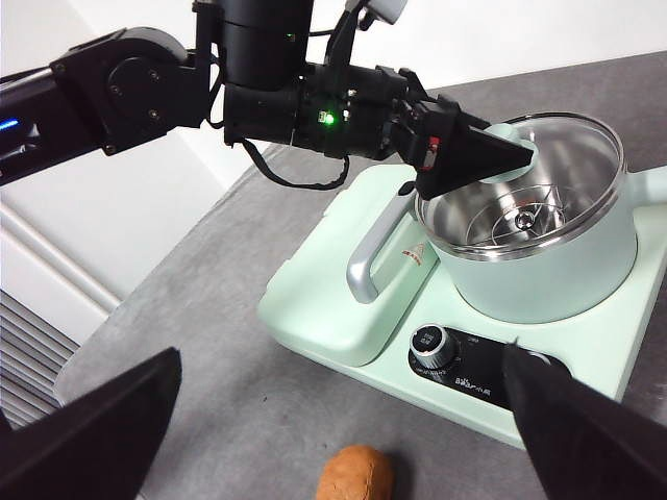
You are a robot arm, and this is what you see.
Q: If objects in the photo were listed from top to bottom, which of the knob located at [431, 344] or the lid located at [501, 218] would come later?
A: the knob
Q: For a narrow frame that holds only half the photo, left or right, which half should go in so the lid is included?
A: right
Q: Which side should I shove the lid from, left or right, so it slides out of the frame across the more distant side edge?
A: right
